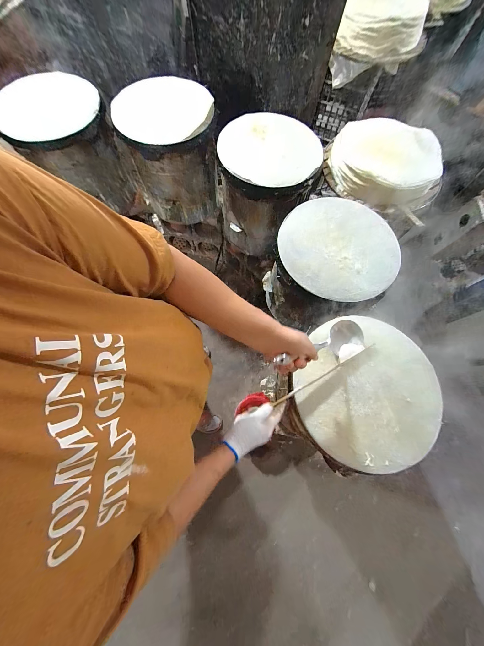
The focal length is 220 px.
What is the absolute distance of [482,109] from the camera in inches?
36.13

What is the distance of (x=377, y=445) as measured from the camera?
500 millimetres

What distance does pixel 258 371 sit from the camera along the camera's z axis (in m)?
1.300

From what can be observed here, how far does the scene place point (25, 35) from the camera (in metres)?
0.851

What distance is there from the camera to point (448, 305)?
1.138 m

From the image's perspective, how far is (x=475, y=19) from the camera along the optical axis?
79.5cm

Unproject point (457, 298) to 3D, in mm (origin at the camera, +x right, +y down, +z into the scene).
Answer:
(1056, -119, 1097)

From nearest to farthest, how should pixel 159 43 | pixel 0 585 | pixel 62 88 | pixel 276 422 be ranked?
pixel 0 585, pixel 276 422, pixel 62 88, pixel 159 43

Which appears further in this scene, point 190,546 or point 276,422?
point 190,546

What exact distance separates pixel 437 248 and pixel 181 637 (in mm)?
2061

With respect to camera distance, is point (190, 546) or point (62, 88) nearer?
point (62, 88)

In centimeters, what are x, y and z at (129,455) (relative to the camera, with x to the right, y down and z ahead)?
(-10.8, 12.6, 21.4)

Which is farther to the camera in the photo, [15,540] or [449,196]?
[449,196]

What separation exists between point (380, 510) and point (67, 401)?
132.9 centimetres

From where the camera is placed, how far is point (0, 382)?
0.138 meters

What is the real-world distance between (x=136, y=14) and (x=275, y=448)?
6.436 feet

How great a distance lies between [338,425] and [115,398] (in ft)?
1.624

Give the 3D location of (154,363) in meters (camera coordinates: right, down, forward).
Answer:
(-0.094, 0.044, 0.242)

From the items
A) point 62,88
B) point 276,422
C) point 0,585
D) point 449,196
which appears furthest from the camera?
point 449,196

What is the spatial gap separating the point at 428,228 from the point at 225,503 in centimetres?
170.8

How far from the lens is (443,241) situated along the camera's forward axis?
113.0 cm

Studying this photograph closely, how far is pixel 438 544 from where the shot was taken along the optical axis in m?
0.871

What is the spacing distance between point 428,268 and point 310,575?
157.2 centimetres
